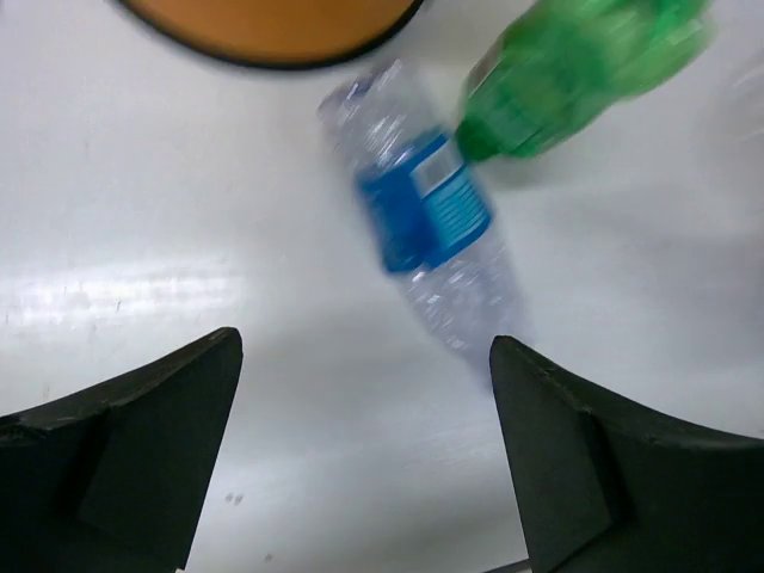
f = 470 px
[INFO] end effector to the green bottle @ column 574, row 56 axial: 11 cm
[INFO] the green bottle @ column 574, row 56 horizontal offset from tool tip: 8 cm right
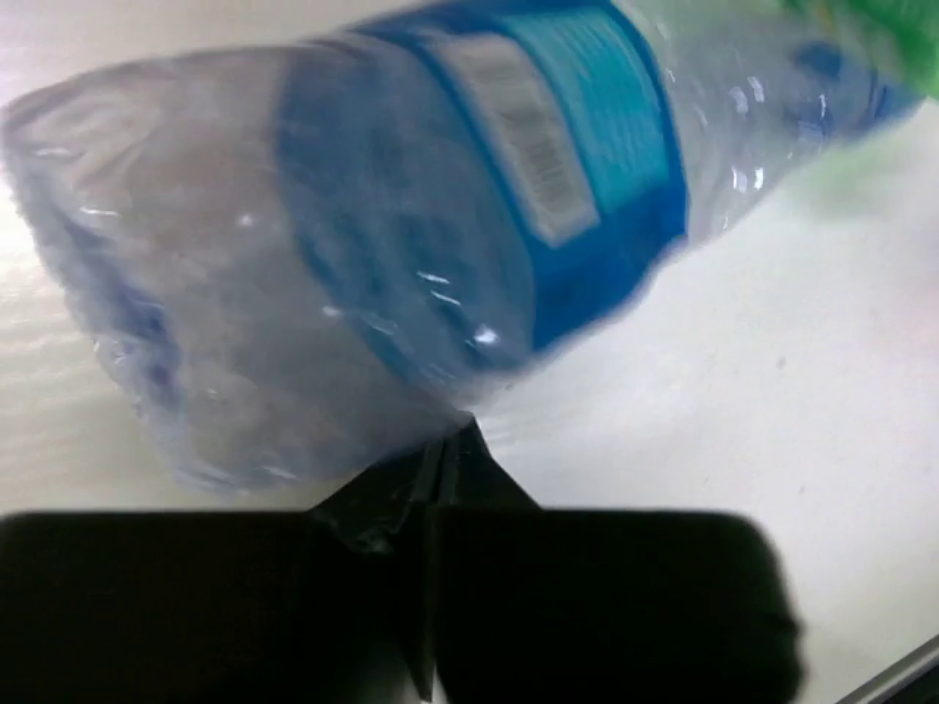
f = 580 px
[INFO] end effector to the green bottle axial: 9 cm
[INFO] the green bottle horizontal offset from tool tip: 12 cm right
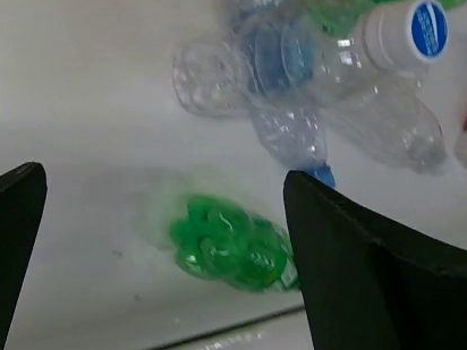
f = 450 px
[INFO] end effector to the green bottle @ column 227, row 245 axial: 5 cm
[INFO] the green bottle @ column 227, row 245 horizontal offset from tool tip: 4 cm right
